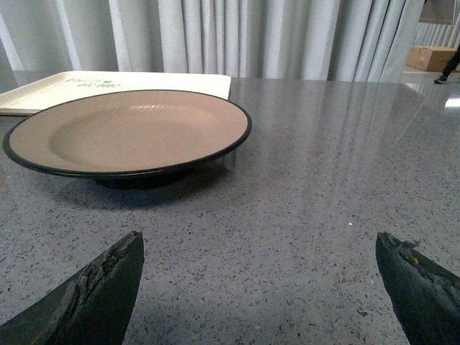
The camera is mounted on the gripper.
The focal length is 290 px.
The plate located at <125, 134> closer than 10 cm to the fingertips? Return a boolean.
False
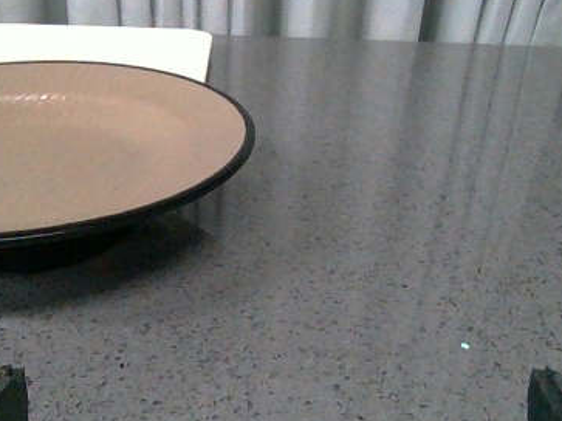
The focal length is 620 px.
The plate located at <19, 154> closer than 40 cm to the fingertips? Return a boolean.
True
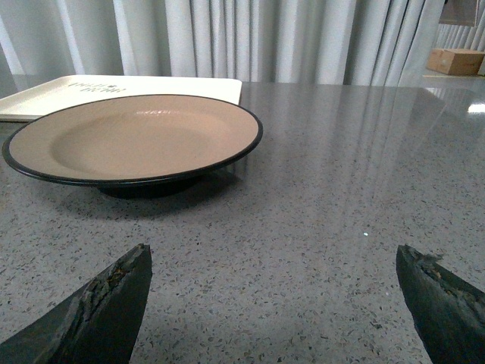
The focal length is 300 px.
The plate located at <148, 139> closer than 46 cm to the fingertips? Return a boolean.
True
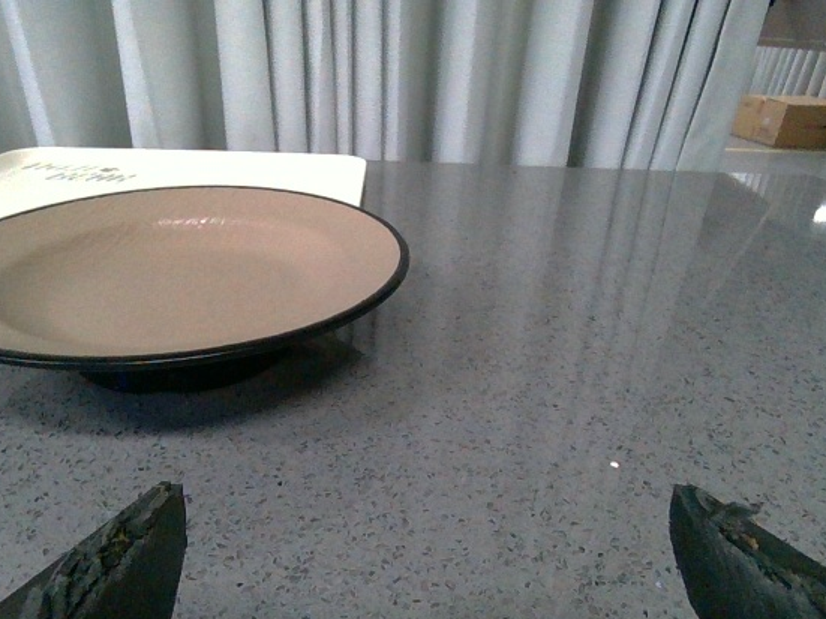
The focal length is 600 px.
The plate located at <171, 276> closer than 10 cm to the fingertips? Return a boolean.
False
